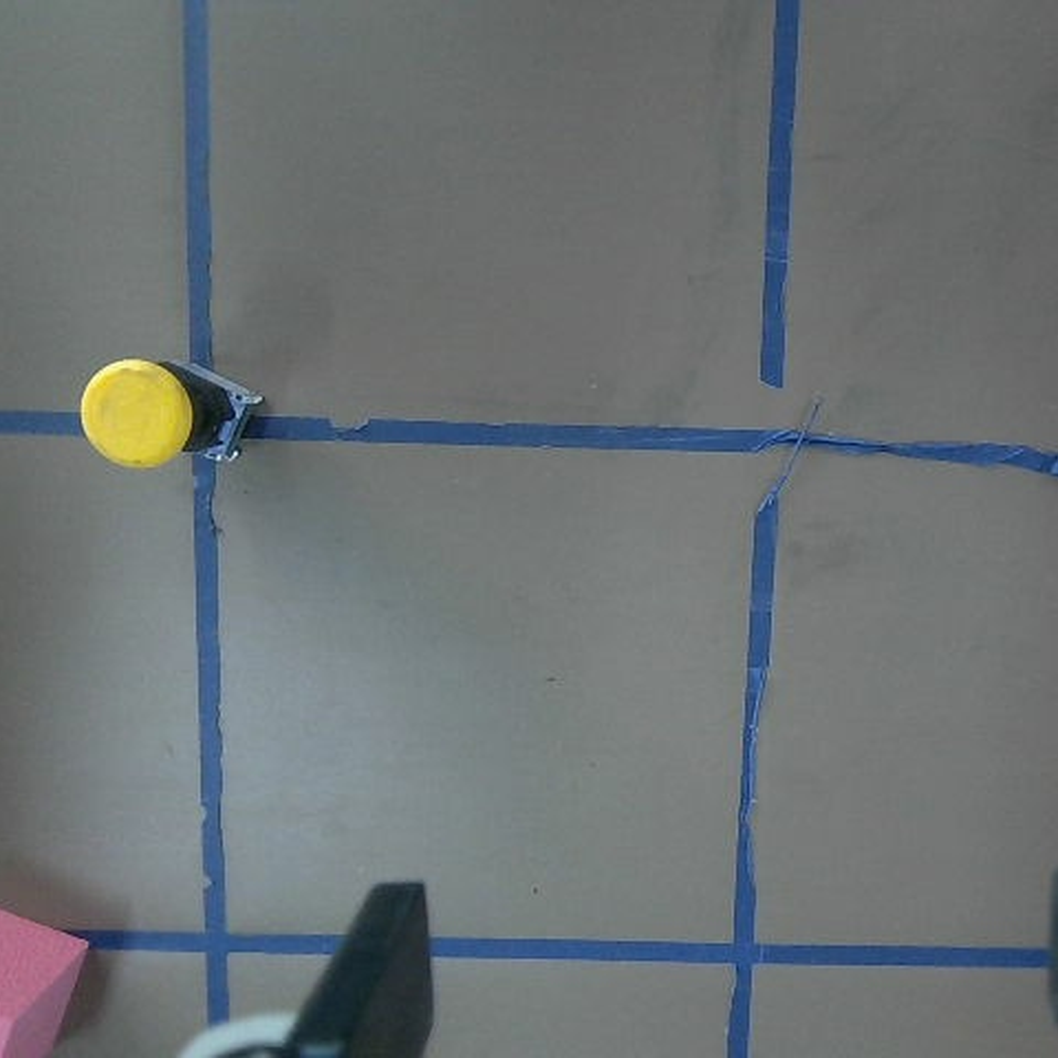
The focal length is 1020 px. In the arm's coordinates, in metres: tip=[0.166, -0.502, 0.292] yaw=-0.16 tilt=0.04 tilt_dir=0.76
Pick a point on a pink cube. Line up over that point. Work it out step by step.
Pink cube: at (14, 968)
Spot straight below the gripper: (674, 615)
Gap right in the image ~ -0.287 m
Gap up in the image ~ -0.143 m
Image right, in the arm's axes = (cos(yaw), sin(yaw)) = (cos(-0.16), sin(-0.16)) = (0.987, -0.159)
Image up, in the arm's axes = (-sin(yaw), cos(yaw)) = (0.159, 0.987)
Move = gap right * image right + gap up * image up = -0.287 * (0.987, -0.159) + (-0.143) * (0.159, 0.987) = (-0.306, -0.096) m
New position = tip + move = (0.166, -0.502) + (-0.306, -0.096) = (-0.140, -0.598) m
Distance to move = sqrt((-0.306)**2 + (-0.096)**2) = 0.321 m
Already lined up (within 0.02 m)? 0.321 >= 0.02, so no
